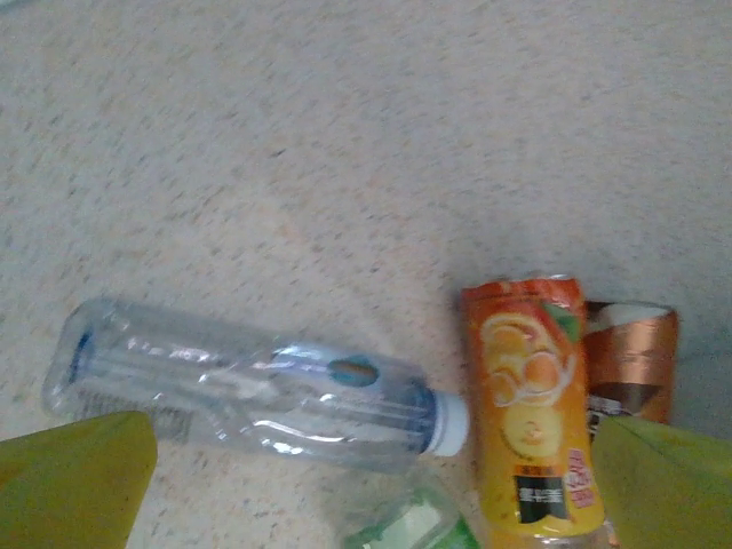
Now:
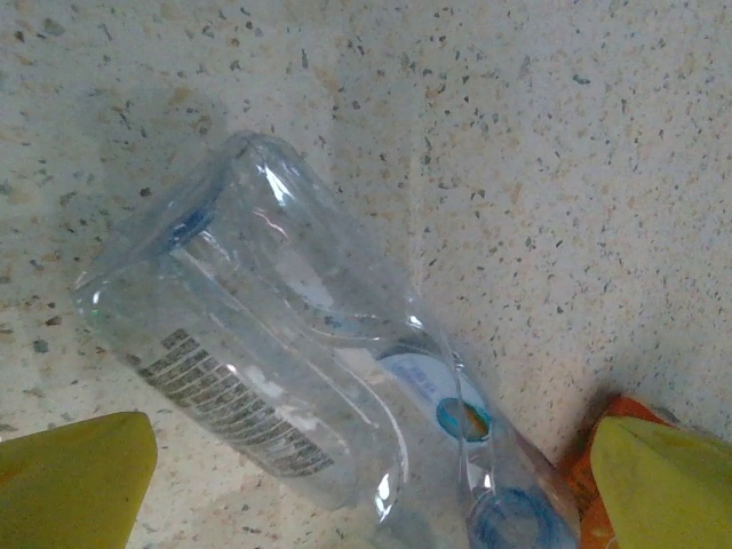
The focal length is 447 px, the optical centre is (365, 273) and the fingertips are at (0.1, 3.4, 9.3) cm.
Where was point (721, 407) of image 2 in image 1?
[586, 248]
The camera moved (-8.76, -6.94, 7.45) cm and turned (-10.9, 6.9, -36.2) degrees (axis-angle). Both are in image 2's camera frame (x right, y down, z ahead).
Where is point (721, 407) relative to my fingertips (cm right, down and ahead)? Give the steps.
In image 1: (586, 248)
Lens distortion: small
Corrected for the turn = (586, 248) rotated by (10.9, -6.9, 36.2) degrees = (525, 284)
Shift in x = 525 - 721 = -196 px
Pixels from centre = 525 - 365 = 160 px
Depth = (focal length * move right - pixels from centre * move ahead) / shift = (447 * (-8.76) - 160 * 7.45) / (-196) = (-3915.72 - 1192) / (-196) = -5107.72 / (-196) = 26.1 cm
Right of the camera ≈ 21.0 cm
Down from the camera ≈ 7.9 cm
Offset = (right, down, depth) - fingertips = (21.0, 7.9, 26.1) - (0.1, 3.4, 9.3) = (20.9, 4.5, 16.8) cm
Would the fingertips close on that exact spot? no
